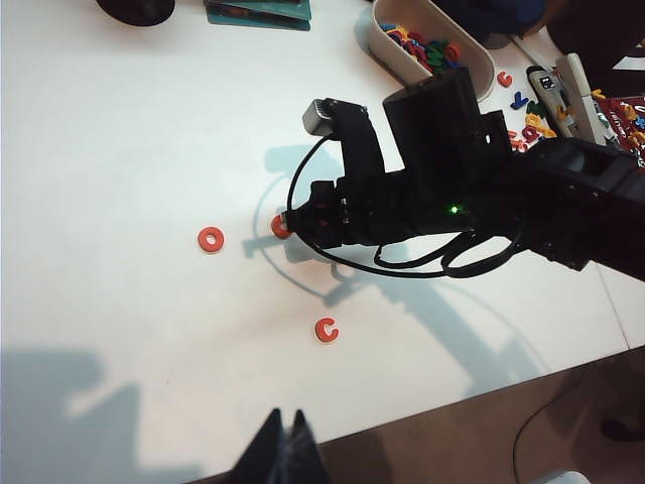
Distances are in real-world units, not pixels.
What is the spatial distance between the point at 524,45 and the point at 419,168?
0.568m

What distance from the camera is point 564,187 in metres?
0.272

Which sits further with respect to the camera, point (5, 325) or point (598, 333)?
point (598, 333)

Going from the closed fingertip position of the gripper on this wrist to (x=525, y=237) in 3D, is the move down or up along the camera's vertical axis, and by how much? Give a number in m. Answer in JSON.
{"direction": "up", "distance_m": 0.041}

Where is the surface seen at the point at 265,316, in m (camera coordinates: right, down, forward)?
(-0.064, 0.071, 0.445)

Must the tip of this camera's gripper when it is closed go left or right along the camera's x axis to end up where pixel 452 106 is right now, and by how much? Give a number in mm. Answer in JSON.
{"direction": "right", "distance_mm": 85}

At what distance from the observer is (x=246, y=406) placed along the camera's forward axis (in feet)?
1.348

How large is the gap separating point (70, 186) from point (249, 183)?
166 millimetres

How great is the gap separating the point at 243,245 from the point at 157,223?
3.28 inches

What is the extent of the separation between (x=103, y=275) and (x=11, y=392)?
0.111 m

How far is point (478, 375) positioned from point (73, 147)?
476 millimetres

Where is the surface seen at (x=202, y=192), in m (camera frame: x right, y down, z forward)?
(-0.131, -0.052, 0.466)

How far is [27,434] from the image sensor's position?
34.9cm

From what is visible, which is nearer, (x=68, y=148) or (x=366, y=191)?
(x=366, y=191)

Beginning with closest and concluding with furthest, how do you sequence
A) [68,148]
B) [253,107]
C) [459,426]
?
[68,148] → [253,107] → [459,426]

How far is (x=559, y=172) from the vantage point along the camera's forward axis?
27.7 centimetres

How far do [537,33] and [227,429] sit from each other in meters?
0.773

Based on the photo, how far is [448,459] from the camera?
3.978 feet

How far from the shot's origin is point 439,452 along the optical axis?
47.64 inches

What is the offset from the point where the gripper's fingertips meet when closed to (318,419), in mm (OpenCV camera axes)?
(-2, 127, 334)

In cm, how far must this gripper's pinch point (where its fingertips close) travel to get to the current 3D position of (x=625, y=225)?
23.9

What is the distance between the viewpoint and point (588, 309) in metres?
0.601

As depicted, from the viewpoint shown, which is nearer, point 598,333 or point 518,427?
point 598,333

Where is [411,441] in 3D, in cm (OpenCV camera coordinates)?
(20.9, 51.4, 119.4)

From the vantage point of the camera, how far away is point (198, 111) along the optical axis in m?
0.496

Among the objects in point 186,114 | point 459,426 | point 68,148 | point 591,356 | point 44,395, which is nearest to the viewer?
point 44,395

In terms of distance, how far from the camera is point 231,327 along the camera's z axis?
1.411 ft
